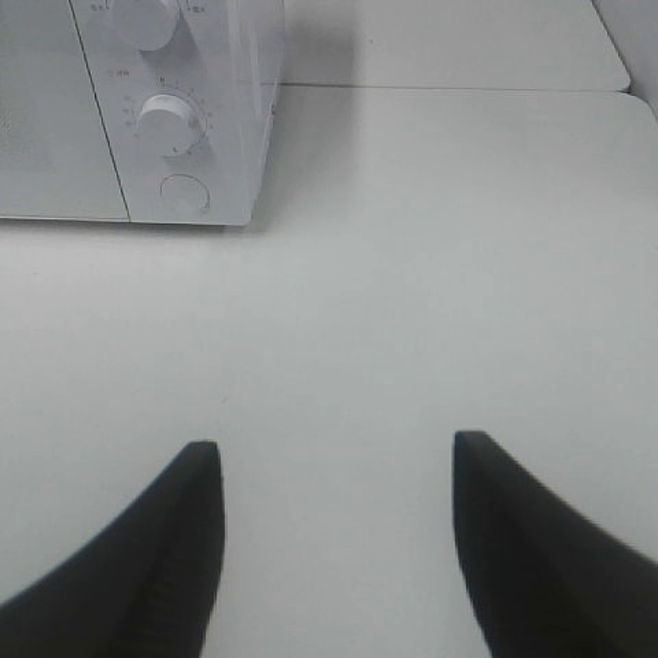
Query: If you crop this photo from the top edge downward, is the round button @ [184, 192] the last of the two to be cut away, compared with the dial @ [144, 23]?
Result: Yes
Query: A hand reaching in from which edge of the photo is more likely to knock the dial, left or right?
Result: Left
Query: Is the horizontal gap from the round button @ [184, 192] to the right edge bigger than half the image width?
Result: Yes
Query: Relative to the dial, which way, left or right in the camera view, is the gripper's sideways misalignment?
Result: Right
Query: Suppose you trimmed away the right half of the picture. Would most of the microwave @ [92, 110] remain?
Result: Yes
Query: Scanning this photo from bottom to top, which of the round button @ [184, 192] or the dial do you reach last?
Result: The dial
